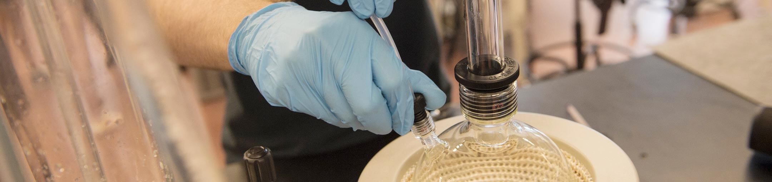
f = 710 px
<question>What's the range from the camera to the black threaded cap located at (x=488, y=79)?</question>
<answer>Approximately 50 cm.</answer>
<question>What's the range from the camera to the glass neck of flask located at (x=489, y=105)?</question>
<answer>Approximately 52 cm.</answer>
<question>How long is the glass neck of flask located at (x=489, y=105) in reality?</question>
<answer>Approximately 4 cm.</answer>
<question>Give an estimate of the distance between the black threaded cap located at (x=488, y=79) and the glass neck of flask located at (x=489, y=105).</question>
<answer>Approximately 3 cm.</answer>
